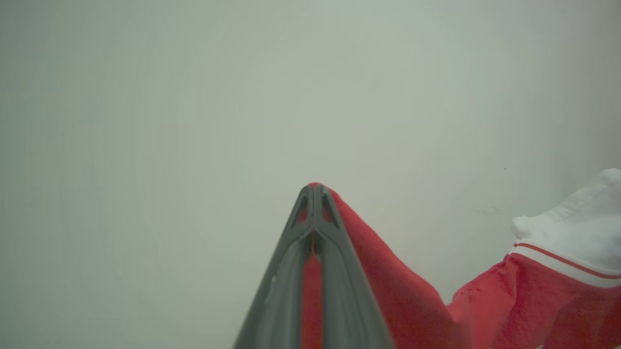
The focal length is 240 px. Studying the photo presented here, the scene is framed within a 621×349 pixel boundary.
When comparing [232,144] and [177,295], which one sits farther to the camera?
[232,144]

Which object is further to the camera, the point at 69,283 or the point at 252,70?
the point at 252,70

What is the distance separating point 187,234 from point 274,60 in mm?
374

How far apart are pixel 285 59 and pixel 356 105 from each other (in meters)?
0.187

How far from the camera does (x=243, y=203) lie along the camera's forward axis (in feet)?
1.484

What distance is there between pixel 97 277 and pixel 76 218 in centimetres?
11.5

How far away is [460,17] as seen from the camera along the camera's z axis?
667 millimetres

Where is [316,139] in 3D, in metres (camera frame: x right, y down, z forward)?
(0.017, -0.058, 0.505)

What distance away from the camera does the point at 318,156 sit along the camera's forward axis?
50.4cm

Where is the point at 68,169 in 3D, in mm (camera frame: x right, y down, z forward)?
(-411, 6, 387)

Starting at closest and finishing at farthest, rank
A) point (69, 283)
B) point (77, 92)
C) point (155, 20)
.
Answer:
point (69, 283)
point (77, 92)
point (155, 20)

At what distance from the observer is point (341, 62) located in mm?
536

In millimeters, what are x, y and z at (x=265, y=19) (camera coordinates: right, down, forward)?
(-88, -307, 483)

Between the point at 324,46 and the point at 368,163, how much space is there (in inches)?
11.12

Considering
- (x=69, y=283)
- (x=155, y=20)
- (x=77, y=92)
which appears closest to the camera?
(x=69, y=283)

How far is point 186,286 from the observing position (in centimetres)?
34.8

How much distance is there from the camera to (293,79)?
494 mm

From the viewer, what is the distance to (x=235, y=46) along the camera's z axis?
0.463 m

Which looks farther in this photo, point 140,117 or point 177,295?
point 140,117

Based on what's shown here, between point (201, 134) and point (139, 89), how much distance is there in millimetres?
133

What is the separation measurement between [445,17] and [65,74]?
2.944ft

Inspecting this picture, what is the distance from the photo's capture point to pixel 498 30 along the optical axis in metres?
0.689

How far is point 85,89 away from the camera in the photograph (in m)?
0.396
